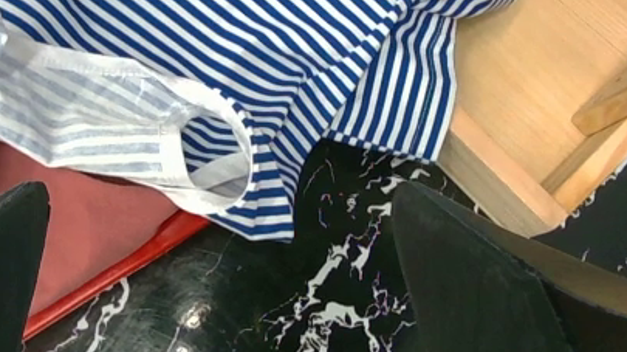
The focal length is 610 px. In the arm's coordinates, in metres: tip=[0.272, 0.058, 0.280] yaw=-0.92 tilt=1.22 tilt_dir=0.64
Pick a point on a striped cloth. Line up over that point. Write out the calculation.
Striped cloth: at (163, 17)
Spot straight below the gripper: (212, 286)
Gap right in the image: about -0.029 m
Gap up in the image: about 0.142 m
Image right, in the arm's axes = (cos(yaw), sin(yaw)) = (cos(-0.92), sin(-0.92)) = (0.606, -0.796)
Image up, in the arm's axes = (-sin(yaw), cos(yaw)) = (0.796, 0.606)
Move = gap right * image right + gap up * image up = -0.029 * (0.606, -0.796) + 0.142 * (0.796, 0.606) = (0.095, 0.109) m
Target = tip + move = (0.272, 0.058) + (0.095, 0.109) = (0.367, 0.167) m
Distance to move = sqrt(0.095^2 + 0.109^2) = 0.145 m
Lined up to begin with (within 0.02 m)? 0.145 >= 0.02, so no
